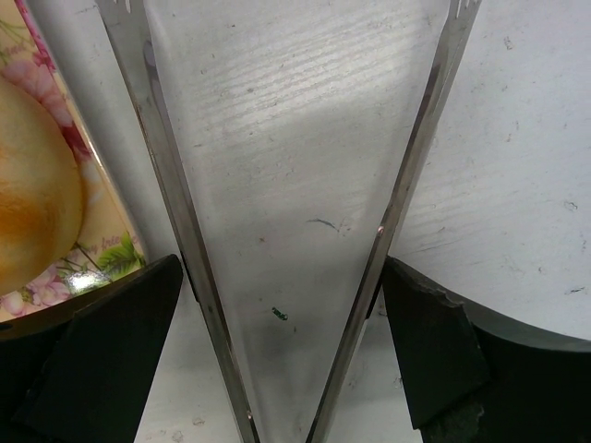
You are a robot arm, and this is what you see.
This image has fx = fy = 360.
distance from the pink floral tray at (x=102, y=249) to the golden roll at (x=32, y=194) is roughly 4.4 centimeters
The distance from the camera to the spot at pixel (x=462, y=206) is 14.2 centimeters.
In this photo, of the pink floral tray at (x=102, y=249) and the golden roll at (x=32, y=194), the one closer to the camera is the golden roll.
The camera is separated from the spot at pixel (x=162, y=393) by 17.4 centimeters.
The scene depth at the spot at pixel (x=473, y=53) is 12.7 centimeters.
